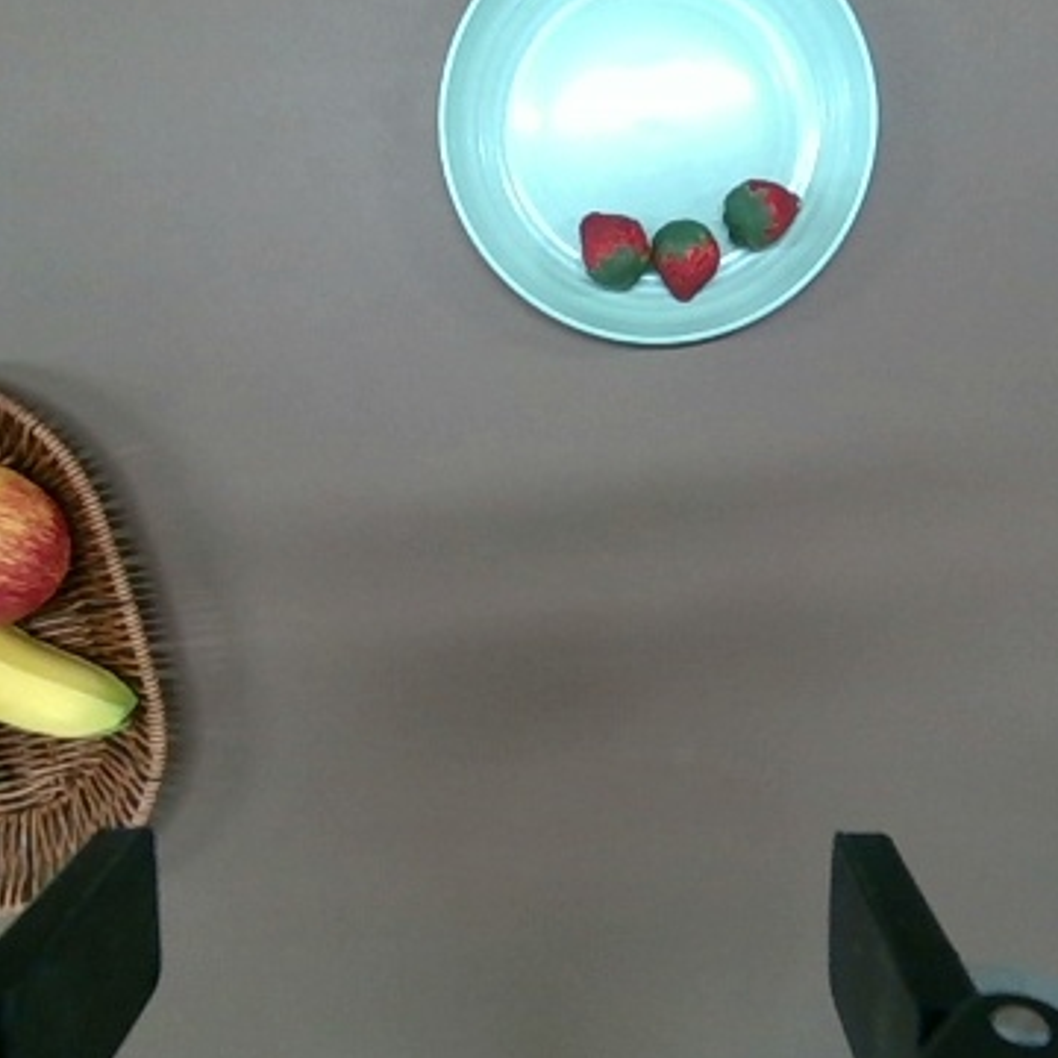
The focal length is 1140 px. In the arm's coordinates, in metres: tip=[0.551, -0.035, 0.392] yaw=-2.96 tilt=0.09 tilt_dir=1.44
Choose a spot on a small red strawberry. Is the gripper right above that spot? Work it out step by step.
Small red strawberry: pixel (759, 207)
Where the gripper would land: (571, 413)
Gap right in the picture ≈ 0.087 m
Gap up in the picture ≈ 0.097 m
Picture right, in the arm's axes = (cos(yaw), sin(yaw)) = (cos(-2.96), sin(-2.96)) = (-0.984, -0.181)
Picture up, in the arm's axes = (-sin(yaw), cos(yaw)) = (0.181, -0.984)
Move = gap right × picture right + gap up × picture up = 0.087 × (-0.984, -0.181) + 0.097 × (0.181, -0.984) = (-0.068, -0.111) m
New position = tip + move = (0.551, -0.035) + (-0.068, -0.111) = (0.483, -0.146) m
Distance to move = √((-0.068)² + (-0.111)²) = 0.130 m
Lined up (within 0.02 m)? 0.130 ≥ 0.02, so no
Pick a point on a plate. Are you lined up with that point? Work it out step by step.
Plate: pixel (656, 57)
Where the gripper would land: (571, 413)
Gap right in the picture ≈ 0.043 m
Gap up in the picture ≈ 0.166 m
Picture right, in the arm's axes = (cos(yaw), sin(yaw)) = (cos(-2.96), sin(-2.96)) = (-0.984, -0.181)
Picture up, in the arm's axes = (-sin(yaw), cos(yaw)) = (0.181, -0.984)
Move = gap right × picture right + gap up × picture up = 0.043 × (-0.984, -0.181) + 0.166 × (0.181, -0.984) = (-0.012, -0.171) m
New position = tip + move = (0.551, -0.035) + (-0.012, -0.171) = (0.539, -0.206) m
Distance to move = √((-0.012)² + (-0.171)²) = 0.171 m
Lined up (within 0.02 m)? 0.171 ≥ 0.02, so no
